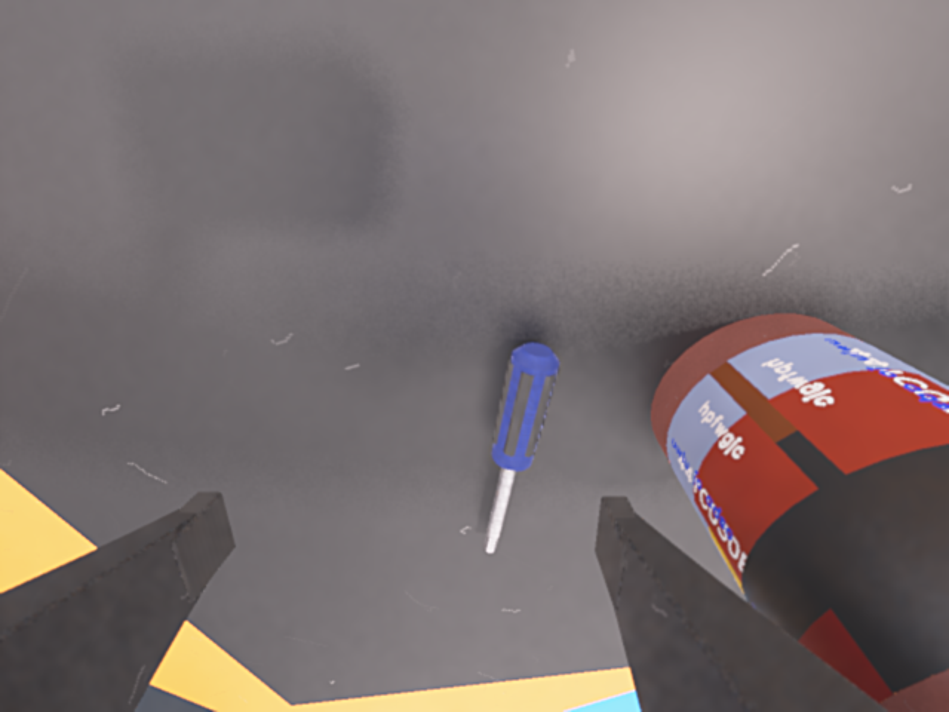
[request] The screwdriver is on the left or the right of the end effector? Use a full sentence.
[reply] For alignment with the screwdriver, the direction of travel is right.
[request] does the spot at <0, 479> fall within 4 inches of gripper tips
Answer yes or no.
[reply] No.
[request] Is the spot at <485, 160> leftward or rightward of the gripper? Use a full sentence.
[reply] In this image, the spot at <485, 160> sits on the gripper's right.
[request] Looking at the image, does the spot at <933, 359> sit to the right of the end effector? Answer yes or no.
[reply] Yes.
[request] Along the approach direction, how far must the gripper still advance to reach the spot at <485, 160>? Answer in inches. Use a full sentence.
[reply] The approach depth from the fingertips to the spot at <485, 160> is about 1.4 inches.
